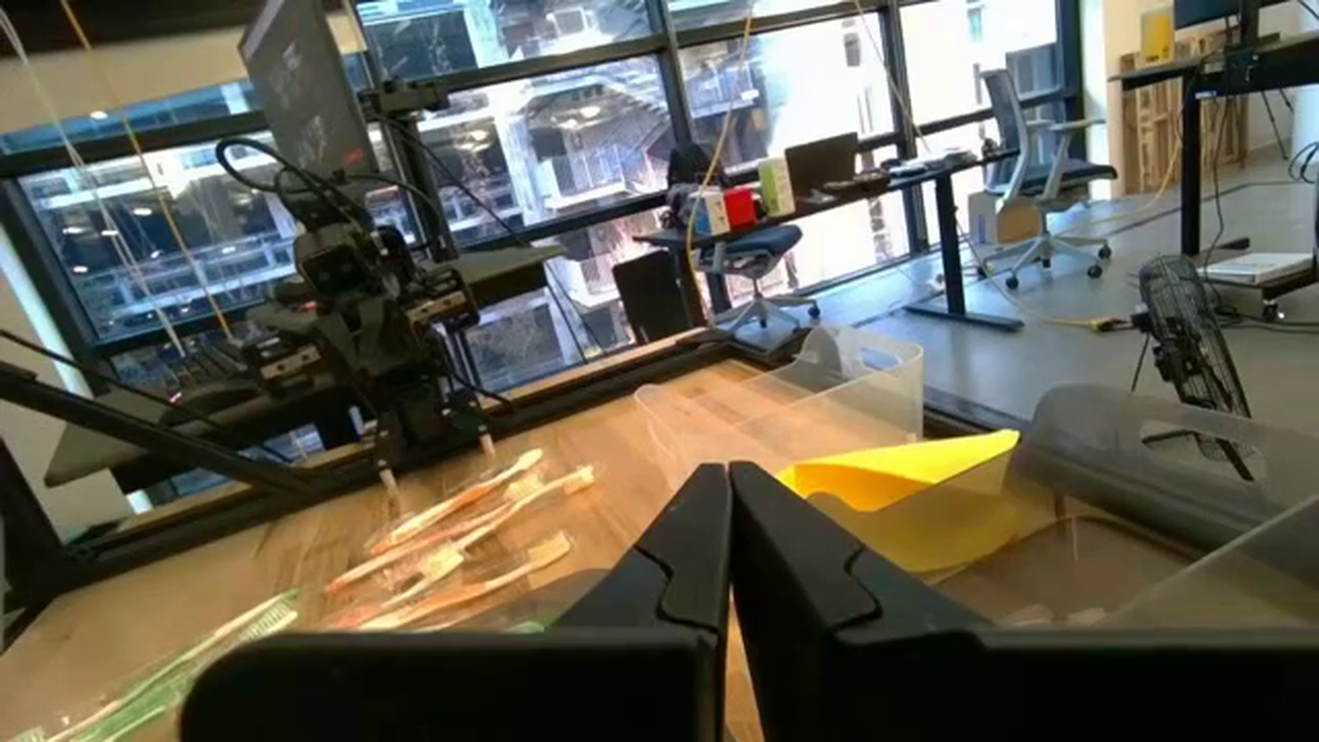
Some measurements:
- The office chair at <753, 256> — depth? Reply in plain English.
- It's 288.6 cm away.
